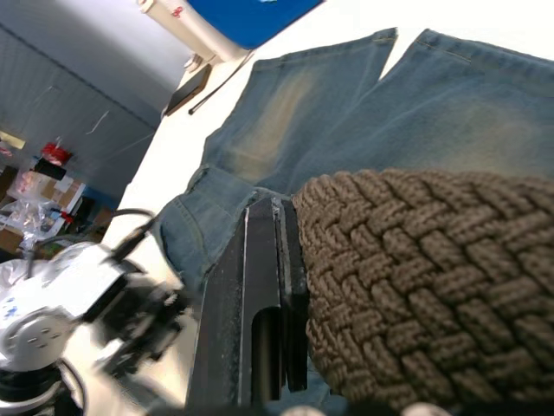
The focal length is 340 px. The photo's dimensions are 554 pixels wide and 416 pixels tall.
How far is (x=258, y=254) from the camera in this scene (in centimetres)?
6.7

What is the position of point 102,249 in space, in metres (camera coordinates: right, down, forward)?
(-0.127, 0.032, 0.245)

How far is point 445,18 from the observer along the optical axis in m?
0.34

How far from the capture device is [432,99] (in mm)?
300

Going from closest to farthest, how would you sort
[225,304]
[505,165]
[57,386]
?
[225,304] → [505,165] → [57,386]

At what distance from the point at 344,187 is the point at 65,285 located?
0.797 ft

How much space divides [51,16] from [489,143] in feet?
3.81

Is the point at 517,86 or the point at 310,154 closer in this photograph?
the point at 517,86

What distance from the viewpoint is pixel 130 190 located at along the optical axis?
807mm

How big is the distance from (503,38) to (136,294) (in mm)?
362

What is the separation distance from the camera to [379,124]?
1.079 ft

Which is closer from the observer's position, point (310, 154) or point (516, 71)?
point (516, 71)

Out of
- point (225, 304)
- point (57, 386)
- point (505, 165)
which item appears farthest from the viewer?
point (57, 386)

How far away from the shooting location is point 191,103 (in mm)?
773

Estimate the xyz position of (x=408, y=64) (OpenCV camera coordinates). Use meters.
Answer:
(0.129, -0.139, 0.336)

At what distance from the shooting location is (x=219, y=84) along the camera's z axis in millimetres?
703

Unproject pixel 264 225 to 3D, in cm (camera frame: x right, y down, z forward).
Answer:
(-0.3, 0.4, 7.3)

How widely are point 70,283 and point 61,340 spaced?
58 millimetres

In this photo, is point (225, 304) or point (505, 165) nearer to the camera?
point (225, 304)

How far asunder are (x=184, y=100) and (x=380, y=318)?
2.684 feet

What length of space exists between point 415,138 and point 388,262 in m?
0.27

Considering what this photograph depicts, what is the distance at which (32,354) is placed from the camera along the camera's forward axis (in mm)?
257

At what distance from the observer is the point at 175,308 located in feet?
0.93
